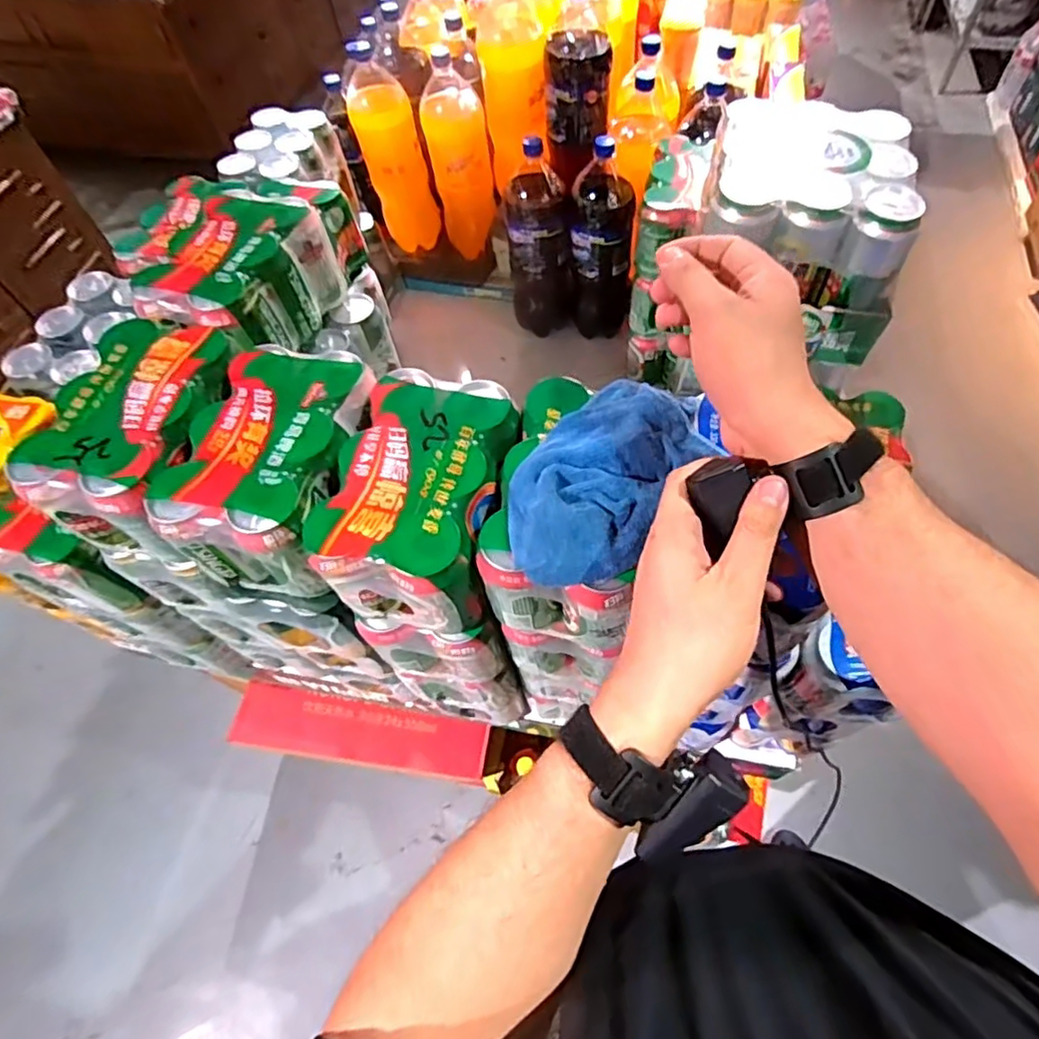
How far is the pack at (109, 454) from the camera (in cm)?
57.0
